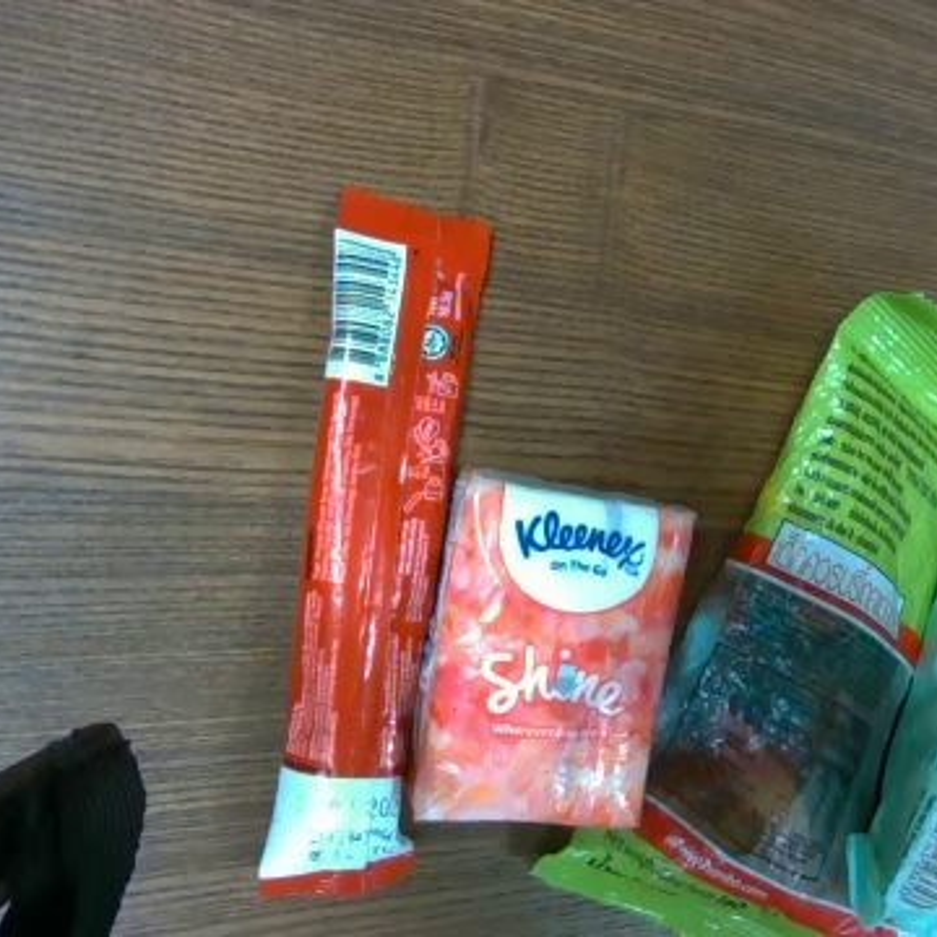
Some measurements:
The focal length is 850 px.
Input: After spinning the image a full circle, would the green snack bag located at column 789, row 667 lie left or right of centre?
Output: Right.
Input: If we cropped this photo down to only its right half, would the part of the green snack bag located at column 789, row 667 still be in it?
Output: Yes.
